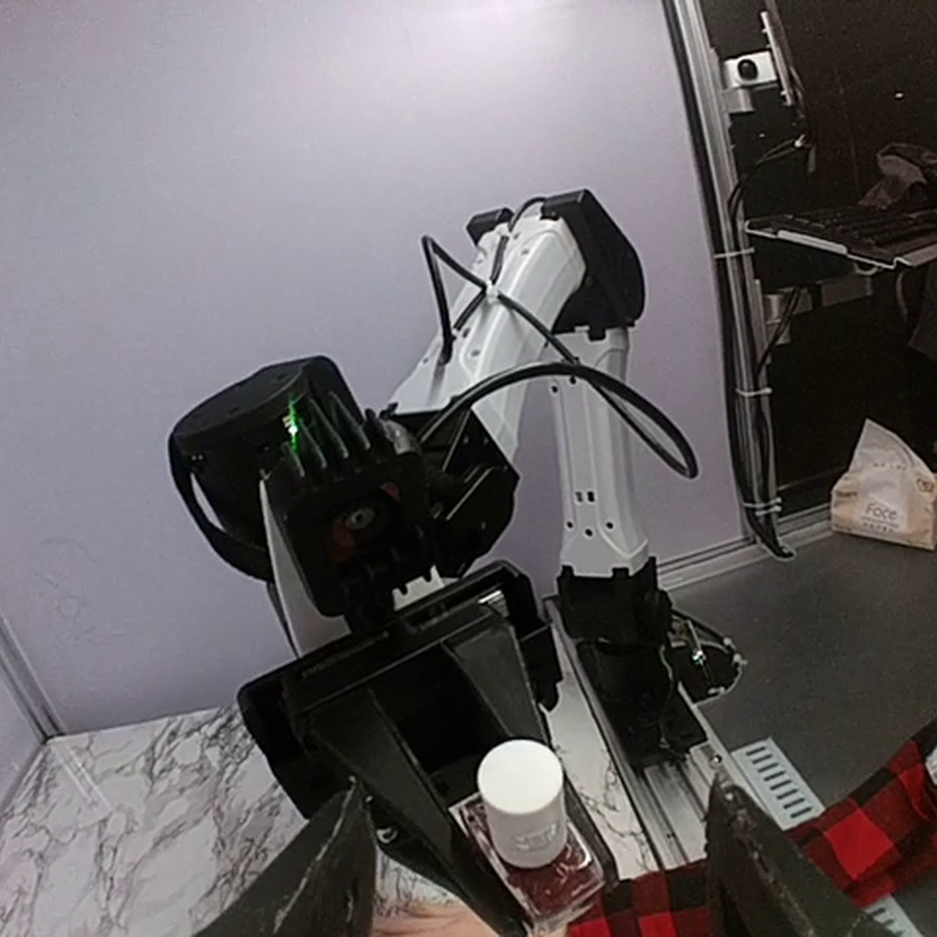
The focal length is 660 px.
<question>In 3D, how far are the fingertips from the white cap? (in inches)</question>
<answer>0.8 inches</answer>
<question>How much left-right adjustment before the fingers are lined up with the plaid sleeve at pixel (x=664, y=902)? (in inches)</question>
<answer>3.0 inches right</answer>
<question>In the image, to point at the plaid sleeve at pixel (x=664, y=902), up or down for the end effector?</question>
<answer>down</answer>
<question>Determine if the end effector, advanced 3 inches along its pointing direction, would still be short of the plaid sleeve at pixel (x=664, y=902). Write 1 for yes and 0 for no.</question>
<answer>1</answer>
